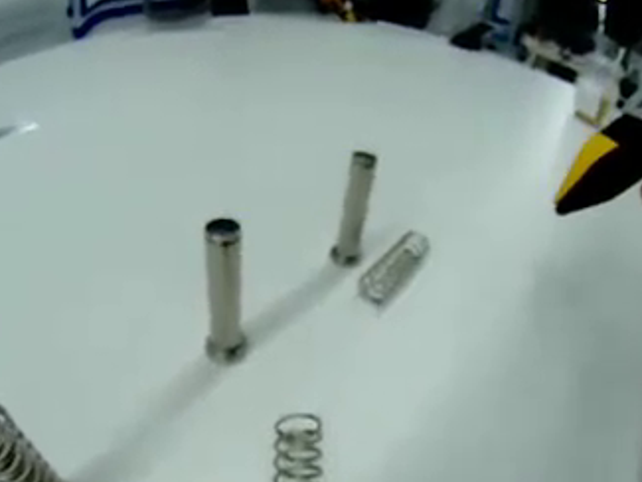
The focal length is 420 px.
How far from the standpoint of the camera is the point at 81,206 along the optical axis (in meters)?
0.23

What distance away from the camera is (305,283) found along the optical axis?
0.20m

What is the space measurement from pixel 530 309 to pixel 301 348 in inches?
5.06

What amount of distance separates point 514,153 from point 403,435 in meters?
0.37

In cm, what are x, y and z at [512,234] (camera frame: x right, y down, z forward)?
(13.1, -0.9, 26.7)

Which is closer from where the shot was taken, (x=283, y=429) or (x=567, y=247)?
(x=283, y=429)

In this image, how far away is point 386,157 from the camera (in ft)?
1.09

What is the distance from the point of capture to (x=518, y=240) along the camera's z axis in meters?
0.26

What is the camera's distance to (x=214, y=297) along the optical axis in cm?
13.6

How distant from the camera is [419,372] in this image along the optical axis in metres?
0.16

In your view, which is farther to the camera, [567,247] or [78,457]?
[567,247]

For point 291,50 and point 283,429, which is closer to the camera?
point 283,429

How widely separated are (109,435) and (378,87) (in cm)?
50.9

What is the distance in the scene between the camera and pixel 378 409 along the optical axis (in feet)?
0.48

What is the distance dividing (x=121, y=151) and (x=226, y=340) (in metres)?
0.22

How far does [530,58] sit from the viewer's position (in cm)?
424.8

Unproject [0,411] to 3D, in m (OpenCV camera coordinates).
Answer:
(-0.073, 0.036, 0.069)

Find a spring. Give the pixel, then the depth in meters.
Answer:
(299,471), 0.120 meters
